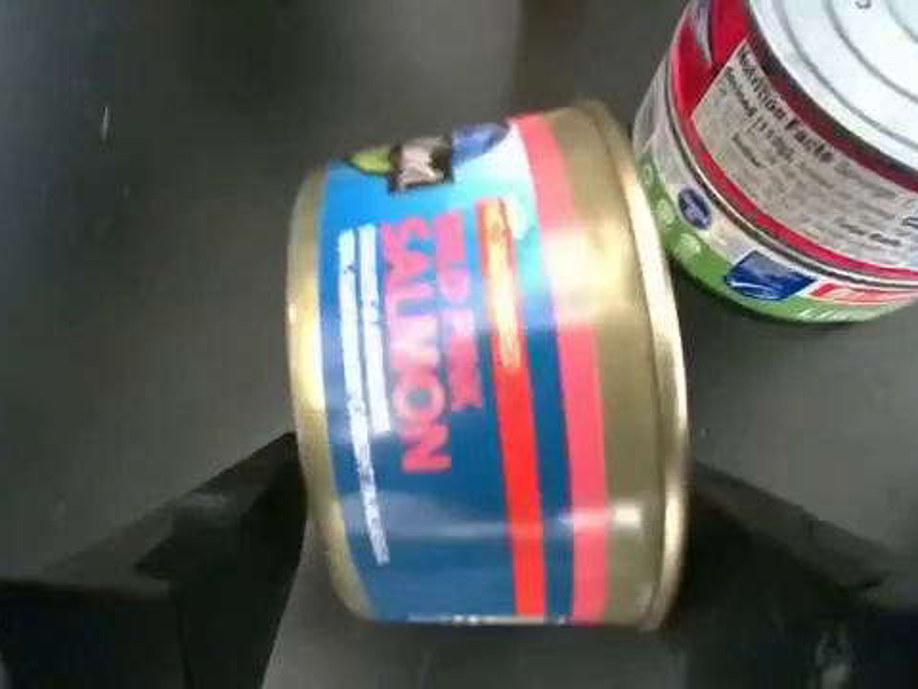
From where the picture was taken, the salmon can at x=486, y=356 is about 3 inches away.
